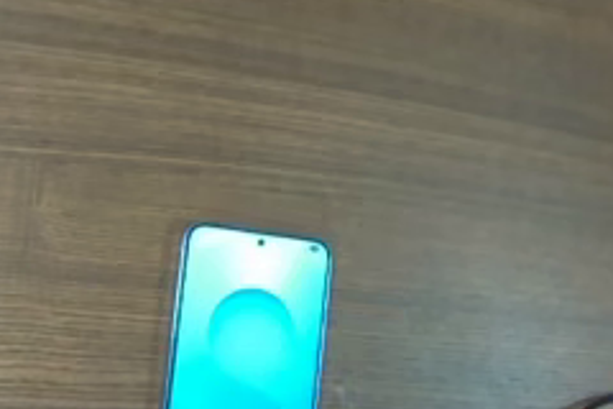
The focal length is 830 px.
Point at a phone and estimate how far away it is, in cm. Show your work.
Position in the image: (254, 279)
Edge pixels: (167, 390), (314, 407)
Span in the image = sqrt((314 - 167)^2 + (407 - 390)^2) = 148 px
Physical span ≈ 6.8 cm
Distance = focal length * physical span / span in the image = 830 * 6.8 / 148 = 38.1 cm
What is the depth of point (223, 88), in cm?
38.3
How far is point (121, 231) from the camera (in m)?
0.363
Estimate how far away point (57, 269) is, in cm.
35.2
